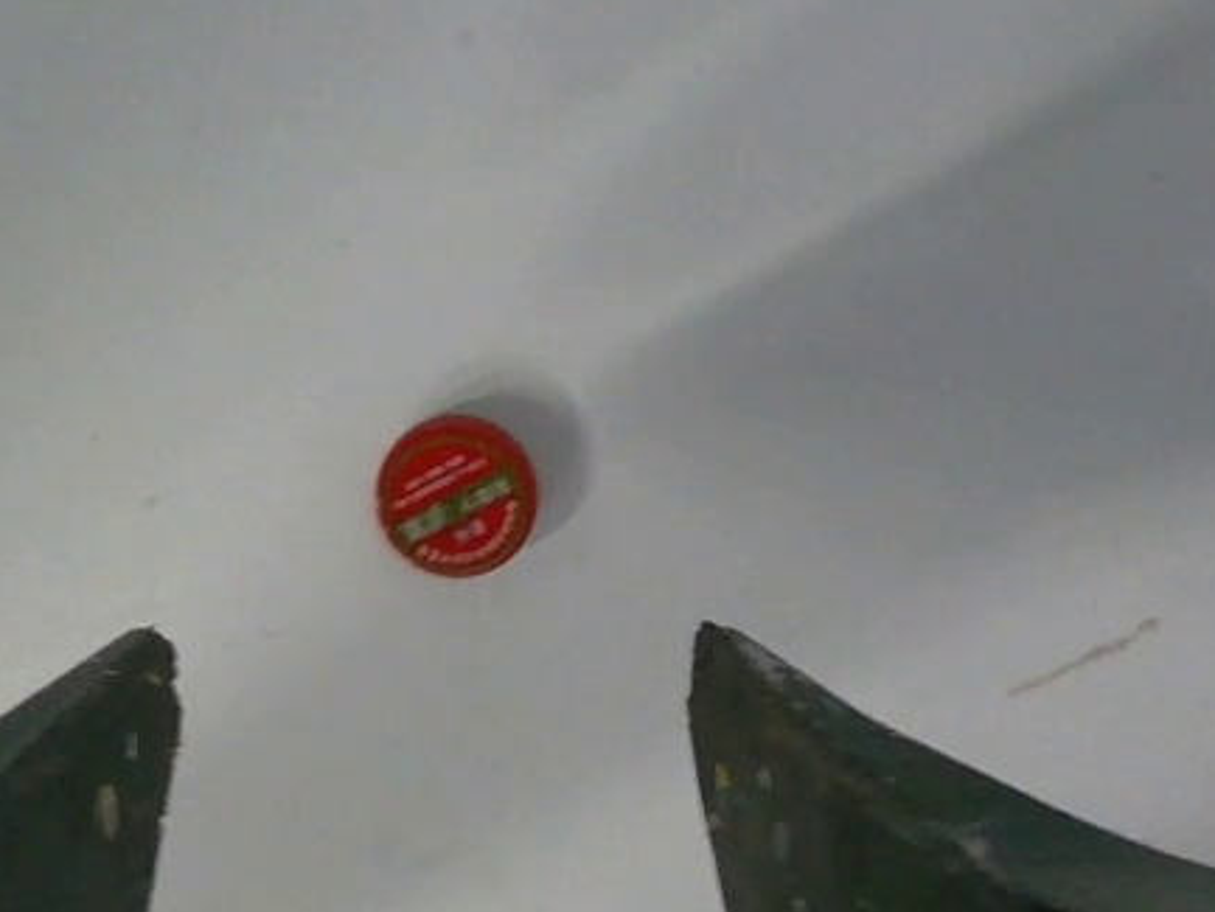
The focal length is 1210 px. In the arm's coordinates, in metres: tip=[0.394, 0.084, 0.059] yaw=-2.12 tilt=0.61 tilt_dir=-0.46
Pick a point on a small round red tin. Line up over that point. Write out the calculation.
Small round red tin: at (458, 495)
Where the gripper would land: (448, 543)
Offset right in the picture: about 0.002 m
Offset up in the picture: about 0.008 m
Picture right, in the arm's axes = (cos(yaw), sin(yaw)) = (cos(-2.12), sin(-2.12)) = (-0.522, -0.853)
Picture up, in the arm's axes = (-sin(yaw), cos(yaw)) = (0.853, -0.522)
Move = offset right * picture right + offset up * picture up = 0.002 * (-0.522, -0.853) + 0.008 * (0.853, -0.522) = (0.006, -0.006) m
Goal = tip + move = (0.394, 0.084) + (0.006, -0.006) = (0.400, 0.078) m
Length of the move = sqrt(0.006^2 + (-0.006)^2) = 0.008 m
Already lined up (within 0.02 m)? 0.008 < 0.02, so yes
